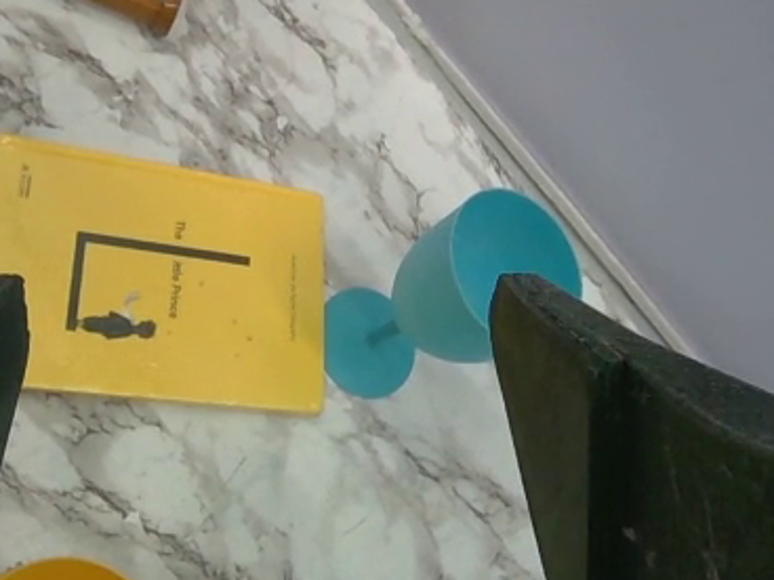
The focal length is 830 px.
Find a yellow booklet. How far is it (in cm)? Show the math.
Pixel: (171, 278)
Opposite edges: (137, 396), (176, 166)
Apparent span = √((176 - 137)² + (396 - 166)²) = 233 px
Real span ≈ 14.6 cm
Depth = focal length · real span / apparent span = 830 · 14.6 / 233 = 52.0 cm
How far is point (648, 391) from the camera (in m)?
0.09
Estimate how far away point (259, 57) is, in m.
0.61
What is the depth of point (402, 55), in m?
0.68
